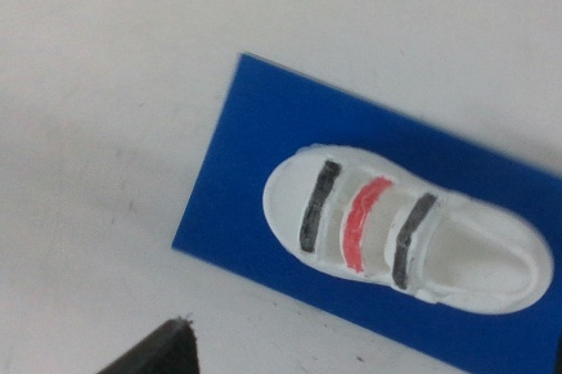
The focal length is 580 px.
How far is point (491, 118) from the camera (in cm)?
25.6
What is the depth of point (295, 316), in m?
0.27
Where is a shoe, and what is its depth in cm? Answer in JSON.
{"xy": [400, 234], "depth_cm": 22.4}
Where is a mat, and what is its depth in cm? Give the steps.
Position in the image: (252, 151)
Endpoints: (366, 327), (444, 132)
Span in pixels = sqrt((444 - 366)^2 + (327 - 132)^2) = 210 px
Actual span ≈ 9.4 cm
Distance from the camera = focal length * actual span / span in pixels = 580 * 9.4 / 210 = 26.0 cm
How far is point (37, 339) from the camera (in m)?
0.28
